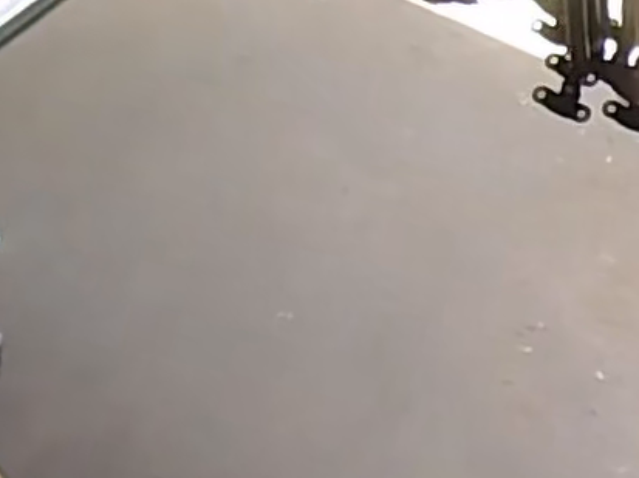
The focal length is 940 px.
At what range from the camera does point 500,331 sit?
1064 millimetres

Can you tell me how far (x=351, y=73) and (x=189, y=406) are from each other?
0.62 m

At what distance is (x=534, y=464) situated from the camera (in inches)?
39.83

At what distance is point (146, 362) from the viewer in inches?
44.45

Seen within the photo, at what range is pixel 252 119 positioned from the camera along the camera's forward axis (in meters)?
1.45

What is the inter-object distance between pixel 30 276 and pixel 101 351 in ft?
0.51

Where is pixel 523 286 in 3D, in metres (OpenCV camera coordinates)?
(0.239, 0.056, 1.086)

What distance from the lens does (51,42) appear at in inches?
59.12

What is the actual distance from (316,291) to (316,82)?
41.0 cm

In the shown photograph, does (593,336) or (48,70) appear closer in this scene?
(593,336)

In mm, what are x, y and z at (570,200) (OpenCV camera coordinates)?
(346, -53, 1291)

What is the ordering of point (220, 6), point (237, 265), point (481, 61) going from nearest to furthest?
point (237, 265), point (481, 61), point (220, 6)

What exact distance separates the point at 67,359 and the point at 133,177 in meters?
0.34

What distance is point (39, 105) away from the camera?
1.44 metres

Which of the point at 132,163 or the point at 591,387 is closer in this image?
the point at 591,387

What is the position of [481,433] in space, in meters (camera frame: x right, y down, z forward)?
(0.180, 0.215, 1.016)

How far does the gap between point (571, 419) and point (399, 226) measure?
374mm

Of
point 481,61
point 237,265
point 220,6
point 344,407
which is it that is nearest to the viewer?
point 344,407

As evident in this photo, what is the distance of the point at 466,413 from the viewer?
1.02 metres

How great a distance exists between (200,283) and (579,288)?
1.553 ft

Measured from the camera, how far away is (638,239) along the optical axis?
4.193 feet

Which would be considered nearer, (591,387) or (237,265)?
(591,387)

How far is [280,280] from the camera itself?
3.997 feet
